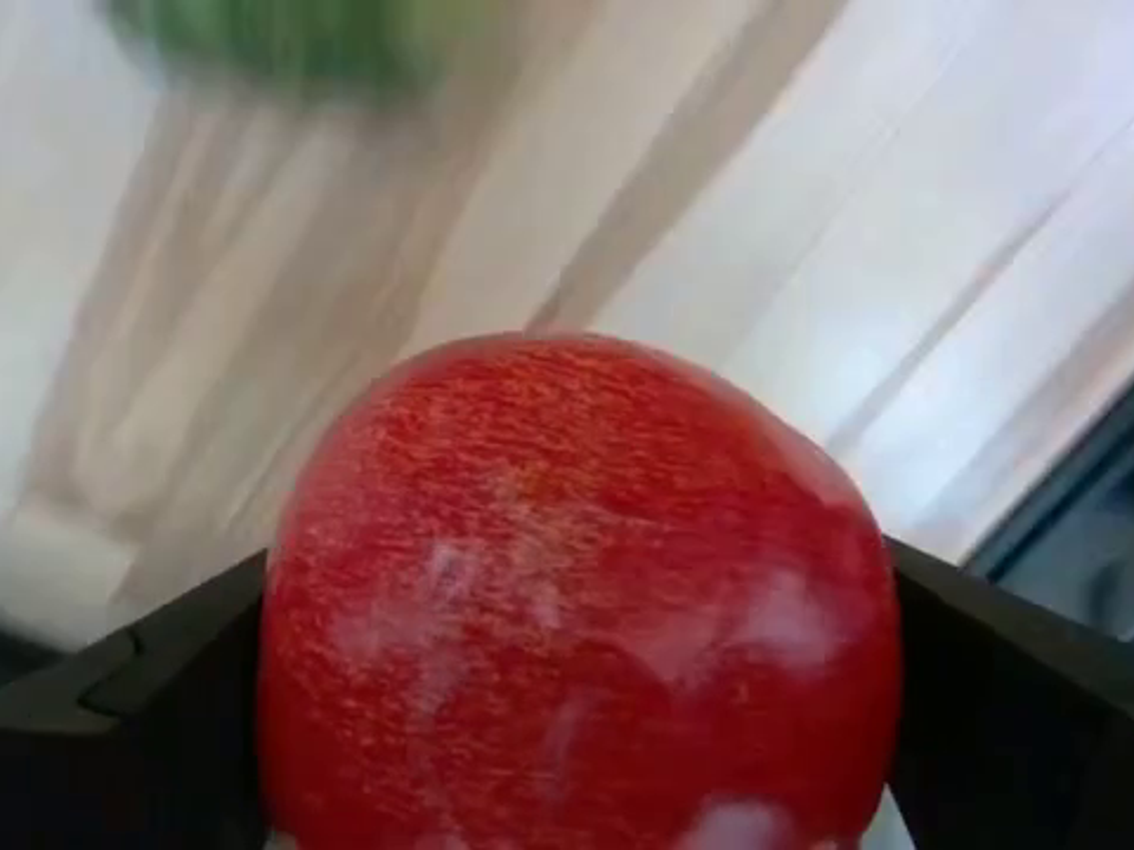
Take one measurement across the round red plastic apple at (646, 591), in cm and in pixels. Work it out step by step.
Real size ≈ 6.4 cm
Endpoints: (265, 591), (894, 591)
Size in the image = 894 - 265 = 629 px
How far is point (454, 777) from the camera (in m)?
0.068
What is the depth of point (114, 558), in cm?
17.3
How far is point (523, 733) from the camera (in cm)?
6.7
